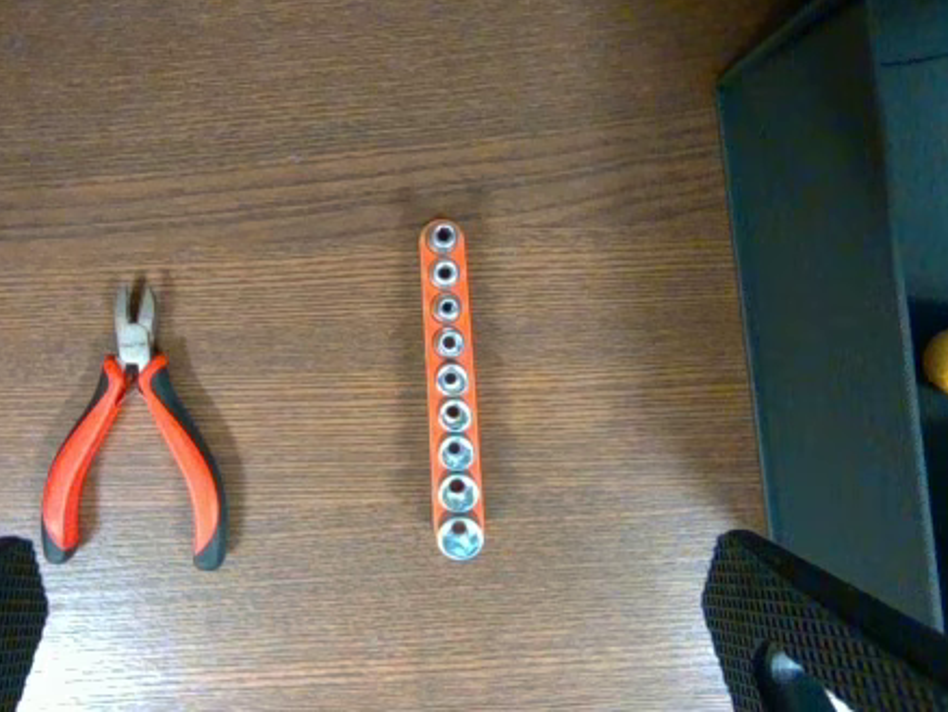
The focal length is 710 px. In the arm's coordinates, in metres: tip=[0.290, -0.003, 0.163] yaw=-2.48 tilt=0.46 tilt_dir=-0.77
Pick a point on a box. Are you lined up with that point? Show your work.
Box: pixel (901, 79)
Where the gripper would land: (408, 411)
Offset right in the image ~ 0.179 m
Offset up in the image ~ 0.124 m
Image right, in the arm's axes = (cos(yaw), sin(yaw)) = (cos(-2.48), sin(-2.48)) = (-0.789, -0.614)
Image up, in the arm's axes = (-sin(yaw), cos(yaw)) = (0.614, -0.789)
Move = offset right * image right + offset up * image up = 0.179 * (-0.789, -0.614) + 0.124 * (0.614, -0.789) = (-0.065, -0.208) m
Target = tip + move = (0.290, -0.003) + (-0.065, -0.208) = (0.225, -0.211) m
Length of the move = sqrt((-0.065)**2 + (-0.208)**2) = 0.218 m
Lined up (within 0.02 m)? 0.218 >= 0.02, so no
